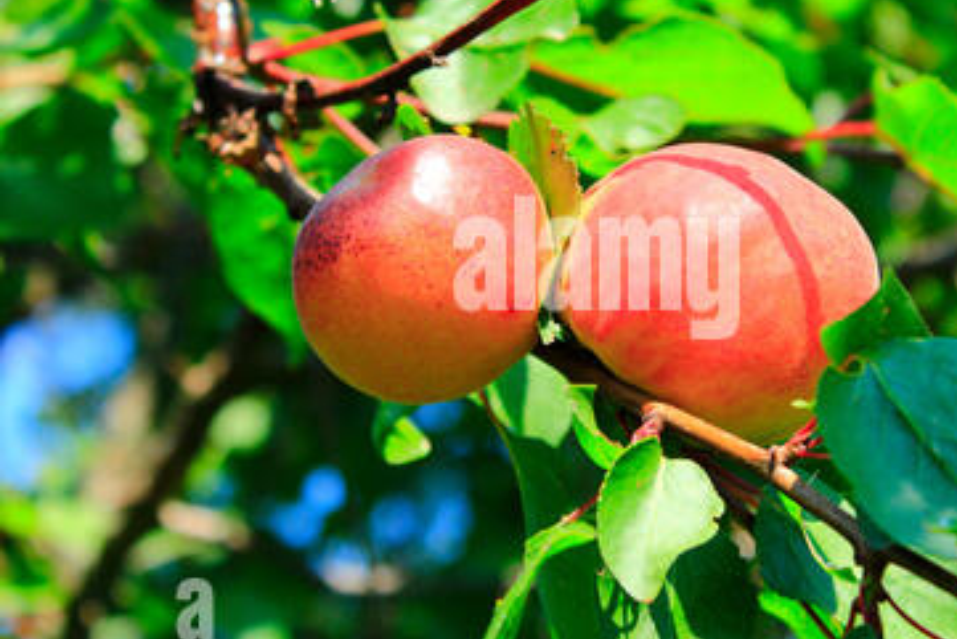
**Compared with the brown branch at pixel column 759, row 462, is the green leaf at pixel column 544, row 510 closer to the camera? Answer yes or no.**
no

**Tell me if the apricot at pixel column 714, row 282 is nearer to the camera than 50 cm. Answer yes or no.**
yes

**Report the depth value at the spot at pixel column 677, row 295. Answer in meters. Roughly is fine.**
It's roughly 0.29 m from the lens.

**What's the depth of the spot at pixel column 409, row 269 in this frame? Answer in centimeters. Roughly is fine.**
It's about 30 cm away.

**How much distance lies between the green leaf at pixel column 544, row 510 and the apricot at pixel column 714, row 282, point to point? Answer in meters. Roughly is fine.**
My estimate is 0.07 m.

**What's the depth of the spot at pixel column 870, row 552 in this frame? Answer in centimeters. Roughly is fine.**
About 28 cm.

